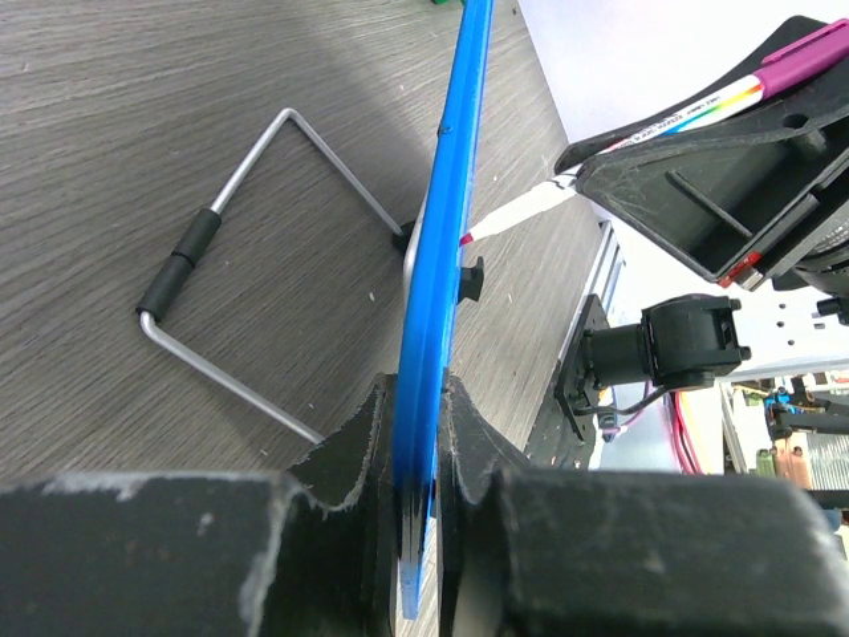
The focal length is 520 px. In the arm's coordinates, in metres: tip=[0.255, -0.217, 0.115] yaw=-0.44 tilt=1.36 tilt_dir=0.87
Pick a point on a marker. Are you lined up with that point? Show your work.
Marker: pixel (820, 49)
Where the gripper would land if it went straight down: (213, 423)
Offset right in the picture: about 0.095 m
Offset up in the picture: about 0.129 m
Picture right, in the arm's axes = (cos(yaw), sin(yaw)) = (cos(-0.44), sin(-0.44)) = (0.905, -0.426)
Picture up, in the arm's axes = (-sin(yaw), cos(yaw)) = (0.426, 0.905)
Move = offset right * picture right + offset up * picture up = 0.095 * (0.905, -0.426) + 0.129 * (0.426, 0.905) = (0.141, 0.076) m
Goal = tip + move = (0.255, -0.217) + (0.141, 0.076) = (0.396, -0.141) m
Length of the move = sqrt(0.141^2 + 0.076^2) = 0.160 m
Lined up (within 0.02 m)? 0.160 >= 0.02, so no
